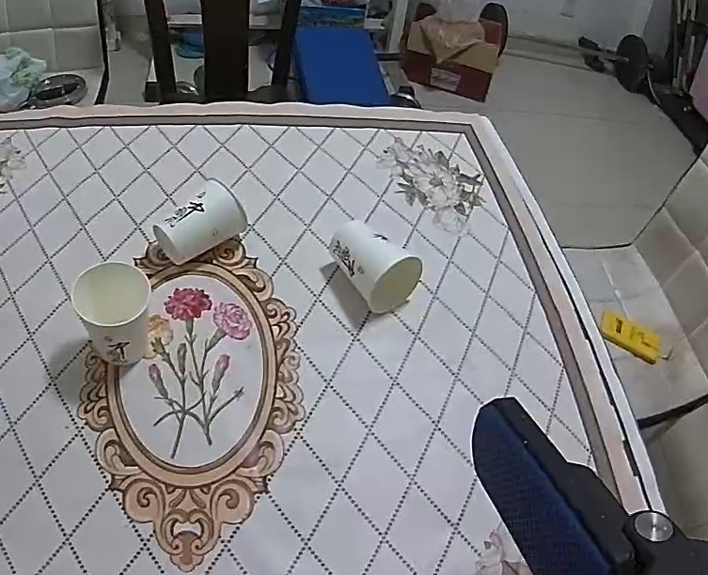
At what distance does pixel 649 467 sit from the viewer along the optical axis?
566 mm

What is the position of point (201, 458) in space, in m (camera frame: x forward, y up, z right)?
(0.500, -0.157, -0.133)

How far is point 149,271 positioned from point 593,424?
1.728 ft

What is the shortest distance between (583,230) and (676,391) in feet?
3.307

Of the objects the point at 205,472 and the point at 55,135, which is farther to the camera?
the point at 55,135

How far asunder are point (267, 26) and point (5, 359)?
2.031m

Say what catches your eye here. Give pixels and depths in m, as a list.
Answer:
- table [425,443]: 0.551 m

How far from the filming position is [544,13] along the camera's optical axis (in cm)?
270.4

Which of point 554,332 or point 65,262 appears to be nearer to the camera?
point 65,262

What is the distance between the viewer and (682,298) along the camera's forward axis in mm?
1117

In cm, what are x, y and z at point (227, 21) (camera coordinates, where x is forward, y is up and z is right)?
(129.9, 65.7, -29.5)

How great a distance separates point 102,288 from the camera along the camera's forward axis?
1.637 ft

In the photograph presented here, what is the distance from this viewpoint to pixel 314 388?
1.866 feet

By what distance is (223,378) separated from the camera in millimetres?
557

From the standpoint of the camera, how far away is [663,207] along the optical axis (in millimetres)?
1158

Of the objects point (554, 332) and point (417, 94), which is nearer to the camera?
point (554, 332)

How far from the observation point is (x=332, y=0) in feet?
6.750

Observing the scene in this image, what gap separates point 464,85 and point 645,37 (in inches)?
57.19
